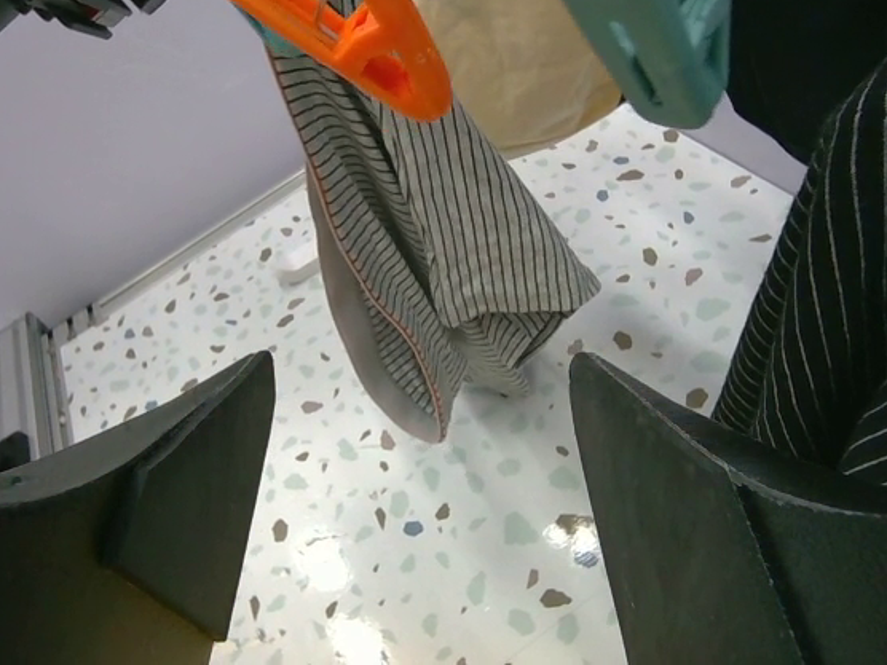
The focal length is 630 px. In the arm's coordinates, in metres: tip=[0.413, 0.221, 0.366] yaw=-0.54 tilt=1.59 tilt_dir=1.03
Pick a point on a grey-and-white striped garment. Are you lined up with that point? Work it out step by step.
Grey-and-white striped garment: at (433, 267)
Going straight down, the gripper lands at: (590, 657)
Error right in the picture ≈ -0.034 m
Error up in the picture ≈ 0.145 m
Picture right, in the arm's axes = (cos(yaw), sin(yaw)) = (cos(-0.54), sin(-0.54)) = (0.858, -0.514)
Picture up, in the arm's axes = (-sin(yaw), cos(yaw)) = (0.514, 0.858)
Move = error right * picture right + error up * picture up = -0.034 * (0.858, -0.514) + 0.145 * (0.514, 0.858) = (0.045, 0.142) m
Target = tip + move = (0.413, 0.221) + (0.045, 0.142) = (0.458, 0.363) m
Length of the move = sqrt(0.045^2 + 0.142^2) = 0.149 m
Lined up (within 0.02 m)? 0.149 >= 0.02, so no
